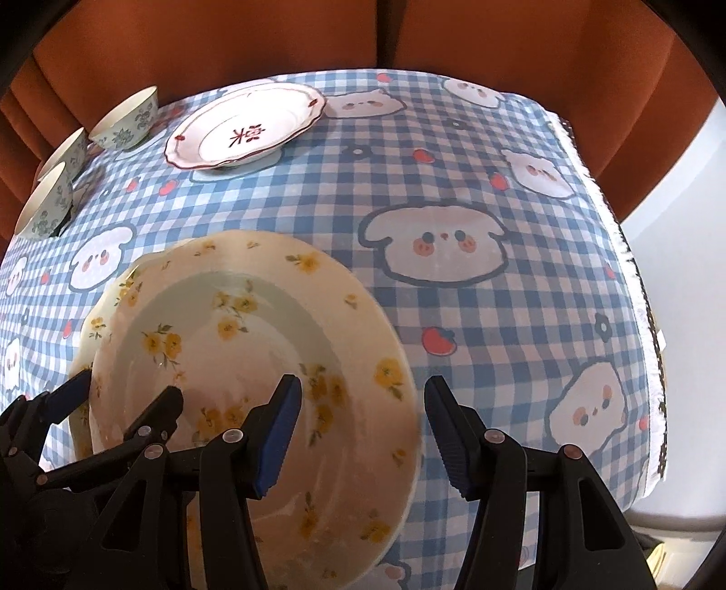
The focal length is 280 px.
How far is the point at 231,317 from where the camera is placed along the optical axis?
13.3cm

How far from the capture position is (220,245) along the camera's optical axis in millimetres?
132

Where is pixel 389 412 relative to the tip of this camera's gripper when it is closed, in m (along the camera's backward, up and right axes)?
(0.031, -0.001, 0.010)

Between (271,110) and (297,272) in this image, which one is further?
(271,110)

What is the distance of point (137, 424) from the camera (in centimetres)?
8.6

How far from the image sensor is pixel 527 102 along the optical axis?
29.1 centimetres

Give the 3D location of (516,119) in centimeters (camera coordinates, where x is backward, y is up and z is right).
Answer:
(-28.9, 28.0, 22.6)

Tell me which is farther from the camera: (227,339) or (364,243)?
(364,243)

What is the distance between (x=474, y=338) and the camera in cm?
17.3

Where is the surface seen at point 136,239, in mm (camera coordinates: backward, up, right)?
(-196, 68, -214)

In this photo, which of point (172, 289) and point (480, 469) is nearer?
point (480, 469)

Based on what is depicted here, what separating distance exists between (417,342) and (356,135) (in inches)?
8.66

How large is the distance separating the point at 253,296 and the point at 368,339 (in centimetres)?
6.0

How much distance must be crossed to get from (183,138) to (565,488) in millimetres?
379

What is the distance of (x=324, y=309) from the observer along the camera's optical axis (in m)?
0.116

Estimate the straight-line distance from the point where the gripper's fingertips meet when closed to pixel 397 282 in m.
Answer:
0.083

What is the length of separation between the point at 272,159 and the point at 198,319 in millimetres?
180

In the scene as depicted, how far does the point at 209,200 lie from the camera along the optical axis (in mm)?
211

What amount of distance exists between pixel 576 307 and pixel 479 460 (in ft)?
0.651

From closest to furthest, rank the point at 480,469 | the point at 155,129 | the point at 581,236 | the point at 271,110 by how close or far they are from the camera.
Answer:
the point at 480,469 → the point at 581,236 → the point at 271,110 → the point at 155,129

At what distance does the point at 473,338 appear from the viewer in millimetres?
173

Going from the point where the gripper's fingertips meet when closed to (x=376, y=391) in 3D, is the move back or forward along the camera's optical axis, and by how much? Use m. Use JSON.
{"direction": "back", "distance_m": 0.027}

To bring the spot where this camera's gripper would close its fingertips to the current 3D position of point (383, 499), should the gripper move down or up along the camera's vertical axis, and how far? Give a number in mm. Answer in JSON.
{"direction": "down", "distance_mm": 33}

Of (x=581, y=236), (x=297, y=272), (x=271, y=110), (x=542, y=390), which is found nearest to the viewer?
(x=297, y=272)

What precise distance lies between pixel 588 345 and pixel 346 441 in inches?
8.24

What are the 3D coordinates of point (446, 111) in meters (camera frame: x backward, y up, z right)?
(-0.280, 0.257, 0.110)

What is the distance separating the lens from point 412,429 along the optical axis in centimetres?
9.4
